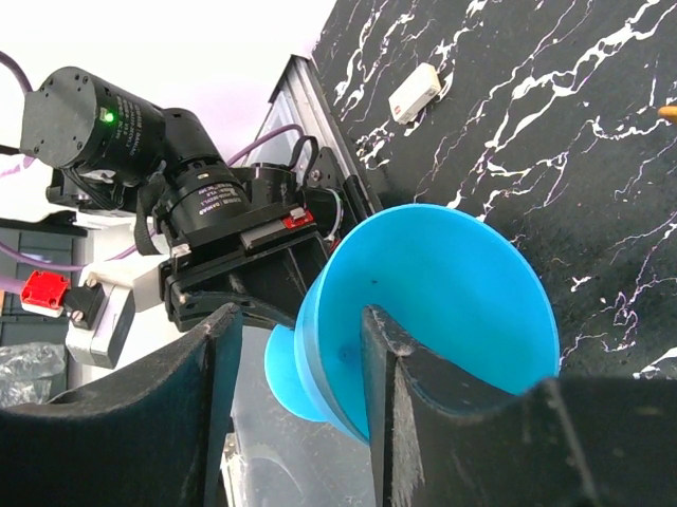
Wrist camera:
Q1. Range to pixel [46, 389]?
A: 1977mm
B: 3547mm
A1. A: 1977mm

Q2. Between pixel [79, 302] and pixel [490, 121], which is further from where the shot was taken?
A: pixel [79, 302]
B: pixel [490, 121]
A2. B: pixel [490, 121]

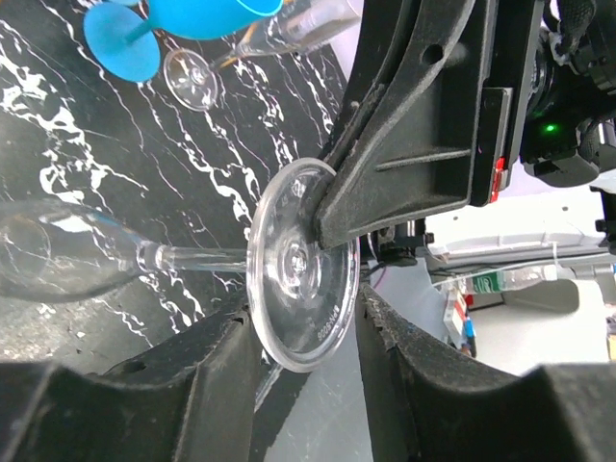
Q3. Range to pixel [219, 128]?
A: 481mm
B: 307mm
C: 754mm
A3. A: 481mm

Q4. Between pixel [568, 325] and pixel [364, 313], which is further from where the shot was taken?
A: pixel [364, 313]
B: pixel [568, 325]
A4. B: pixel [568, 325]

